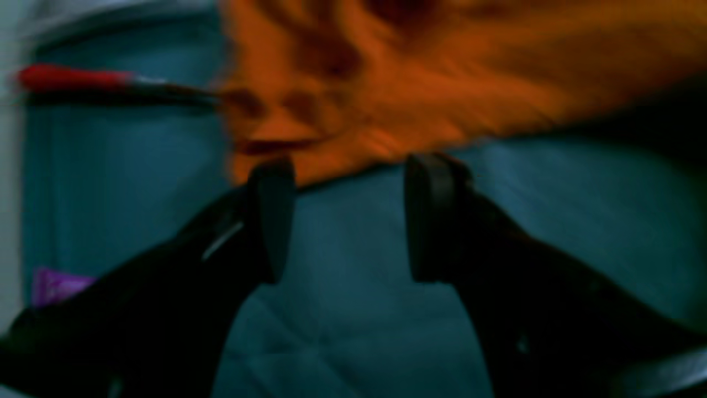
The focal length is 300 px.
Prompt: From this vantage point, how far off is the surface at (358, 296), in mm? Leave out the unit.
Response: 184

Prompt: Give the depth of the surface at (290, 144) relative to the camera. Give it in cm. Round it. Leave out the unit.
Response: 19

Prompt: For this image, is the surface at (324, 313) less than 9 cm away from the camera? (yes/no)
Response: No

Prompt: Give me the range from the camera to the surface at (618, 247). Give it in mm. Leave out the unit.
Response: 197

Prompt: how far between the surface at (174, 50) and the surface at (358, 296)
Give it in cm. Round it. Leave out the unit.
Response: 22

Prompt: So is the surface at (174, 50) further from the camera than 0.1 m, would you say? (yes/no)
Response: Yes

